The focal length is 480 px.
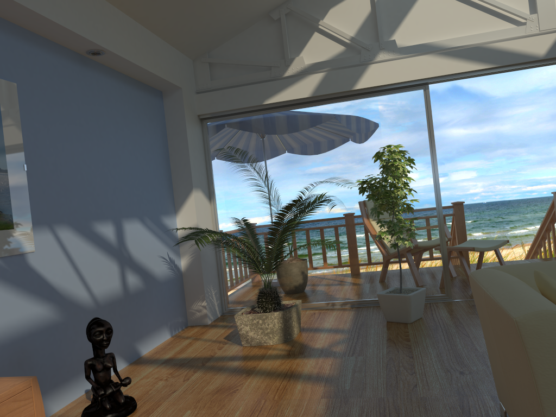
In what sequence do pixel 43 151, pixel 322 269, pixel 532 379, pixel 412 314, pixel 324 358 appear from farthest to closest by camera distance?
pixel 322 269 > pixel 412 314 > pixel 324 358 > pixel 43 151 > pixel 532 379

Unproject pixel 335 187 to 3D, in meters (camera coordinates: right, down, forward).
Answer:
(0.54, -0.20, 4.58)

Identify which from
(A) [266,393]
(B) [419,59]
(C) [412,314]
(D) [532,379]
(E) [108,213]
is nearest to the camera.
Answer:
(D) [532,379]

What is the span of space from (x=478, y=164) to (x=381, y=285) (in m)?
6.99

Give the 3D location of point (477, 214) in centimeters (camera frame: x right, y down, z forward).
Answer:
(433, 14, 1045)

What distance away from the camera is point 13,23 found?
2704 millimetres

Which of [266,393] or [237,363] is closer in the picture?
[266,393]

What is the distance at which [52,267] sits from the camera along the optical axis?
280 cm

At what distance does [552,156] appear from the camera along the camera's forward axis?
9900 millimetres

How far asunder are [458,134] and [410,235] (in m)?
7.55

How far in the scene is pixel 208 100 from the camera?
471 centimetres

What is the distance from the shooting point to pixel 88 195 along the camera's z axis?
10.6ft

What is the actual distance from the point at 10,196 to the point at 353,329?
2.53 metres

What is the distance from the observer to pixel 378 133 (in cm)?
448

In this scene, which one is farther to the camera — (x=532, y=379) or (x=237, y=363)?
(x=237, y=363)

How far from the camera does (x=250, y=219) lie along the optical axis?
477 centimetres

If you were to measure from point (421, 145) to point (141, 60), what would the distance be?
2526 mm

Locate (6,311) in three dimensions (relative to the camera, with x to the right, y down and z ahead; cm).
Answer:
(-138, 52, 244)

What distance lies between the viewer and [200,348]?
12.1 feet

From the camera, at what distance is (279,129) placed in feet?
15.4

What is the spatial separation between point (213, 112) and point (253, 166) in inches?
25.8

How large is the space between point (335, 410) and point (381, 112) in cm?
292
